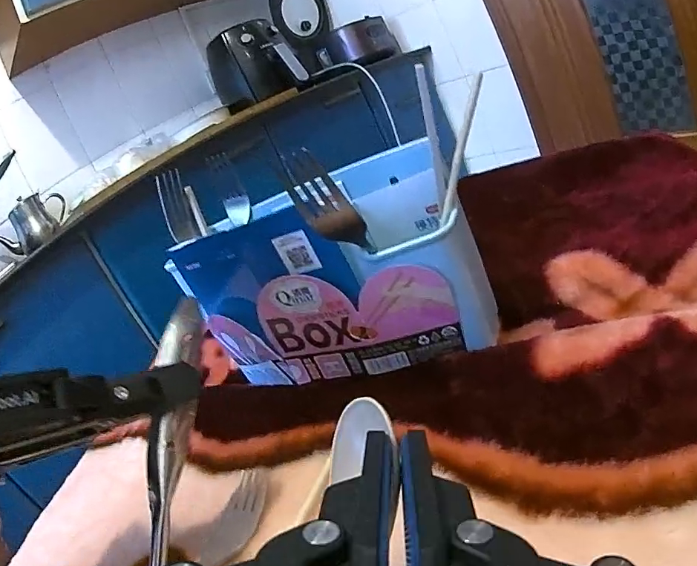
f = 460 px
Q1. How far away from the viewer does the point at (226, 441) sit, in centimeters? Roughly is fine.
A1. 27

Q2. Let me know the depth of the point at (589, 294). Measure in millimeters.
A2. 257

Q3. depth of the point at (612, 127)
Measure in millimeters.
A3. 1188

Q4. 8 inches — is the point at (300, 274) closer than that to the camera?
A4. No

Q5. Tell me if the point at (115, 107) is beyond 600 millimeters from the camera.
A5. Yes

